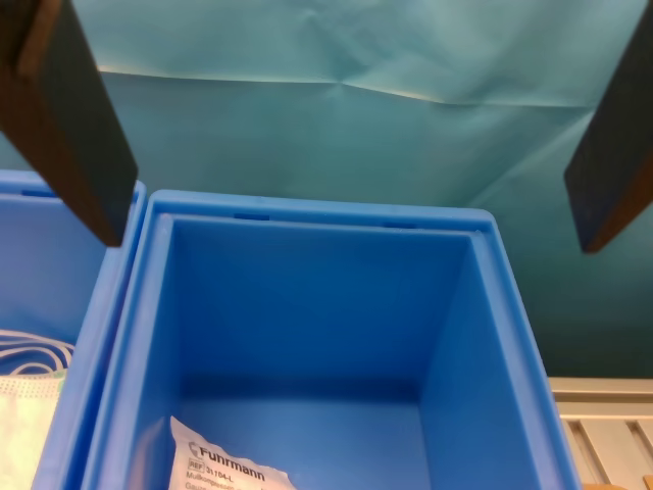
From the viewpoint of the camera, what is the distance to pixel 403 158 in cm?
43.9

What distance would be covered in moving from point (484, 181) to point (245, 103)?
0.181 metres

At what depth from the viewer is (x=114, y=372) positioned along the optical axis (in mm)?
207

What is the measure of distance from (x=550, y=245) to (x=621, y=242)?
0.185 feet

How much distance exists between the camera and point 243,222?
260 mm

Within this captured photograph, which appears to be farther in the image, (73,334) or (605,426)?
(605,426)

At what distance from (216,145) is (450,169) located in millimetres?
164

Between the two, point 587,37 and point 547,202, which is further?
point 547,202

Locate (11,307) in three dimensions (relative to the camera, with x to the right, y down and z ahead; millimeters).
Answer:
(-156, 32, 313)

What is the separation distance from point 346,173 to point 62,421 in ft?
0.936

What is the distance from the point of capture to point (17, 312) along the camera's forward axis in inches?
12.43

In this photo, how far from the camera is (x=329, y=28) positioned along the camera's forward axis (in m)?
0.367

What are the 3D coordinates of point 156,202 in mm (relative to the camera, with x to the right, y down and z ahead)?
(-69, -16, 252)

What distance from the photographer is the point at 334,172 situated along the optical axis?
1.451 feet

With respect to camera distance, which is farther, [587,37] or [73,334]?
[587,37]

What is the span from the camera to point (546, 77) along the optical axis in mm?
408

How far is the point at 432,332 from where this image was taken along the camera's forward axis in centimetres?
32.7

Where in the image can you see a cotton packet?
(230, 466)
